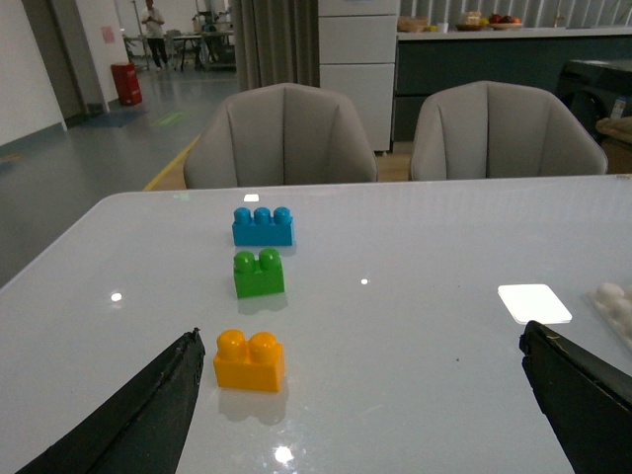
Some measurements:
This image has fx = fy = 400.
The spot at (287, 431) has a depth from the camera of 14 in.
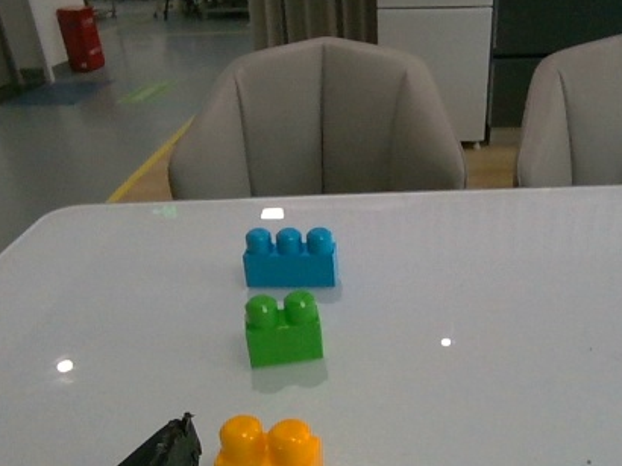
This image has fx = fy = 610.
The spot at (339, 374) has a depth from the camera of 20 in.
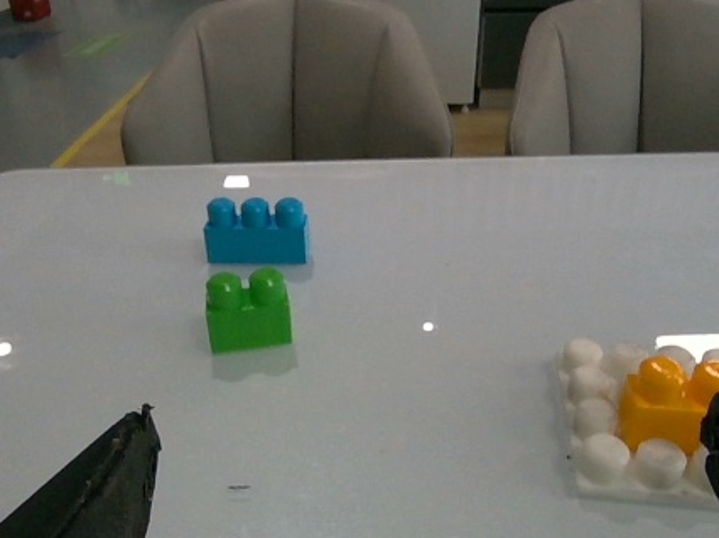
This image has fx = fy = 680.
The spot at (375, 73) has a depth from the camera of 39 in.
